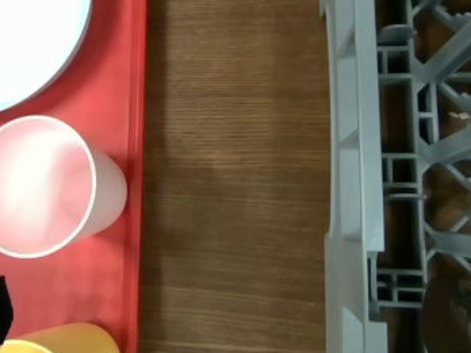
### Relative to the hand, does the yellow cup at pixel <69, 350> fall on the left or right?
left

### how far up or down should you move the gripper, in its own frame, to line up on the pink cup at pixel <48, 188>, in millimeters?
down: 89 mm

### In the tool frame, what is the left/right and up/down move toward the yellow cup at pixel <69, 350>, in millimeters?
left: 77 mm, down: 133 mm

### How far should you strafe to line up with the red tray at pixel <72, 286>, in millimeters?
left: 99 mm

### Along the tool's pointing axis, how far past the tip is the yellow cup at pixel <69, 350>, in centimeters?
approx. 9.3 cm

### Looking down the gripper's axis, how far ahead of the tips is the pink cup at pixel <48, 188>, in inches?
approx. 7.4 in

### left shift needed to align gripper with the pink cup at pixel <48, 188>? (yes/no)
yes

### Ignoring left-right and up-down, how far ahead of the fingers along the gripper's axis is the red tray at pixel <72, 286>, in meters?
approx. 0.164 m

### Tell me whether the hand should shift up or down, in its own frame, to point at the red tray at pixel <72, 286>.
down

